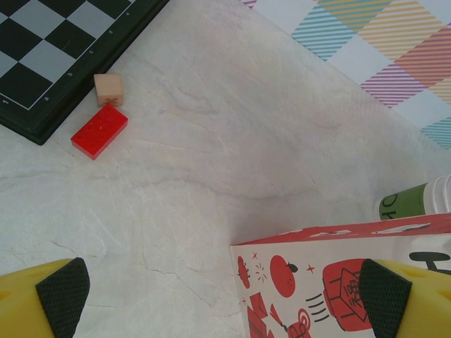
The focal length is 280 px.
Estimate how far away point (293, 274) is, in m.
0.246
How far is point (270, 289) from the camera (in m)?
0.278
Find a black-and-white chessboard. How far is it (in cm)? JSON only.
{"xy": [57, 42], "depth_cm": 31.5}
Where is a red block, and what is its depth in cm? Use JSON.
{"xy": [108, 122], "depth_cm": 33.2}
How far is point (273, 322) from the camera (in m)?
0.277
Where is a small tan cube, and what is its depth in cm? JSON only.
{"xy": [108, 84], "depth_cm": 33.4}
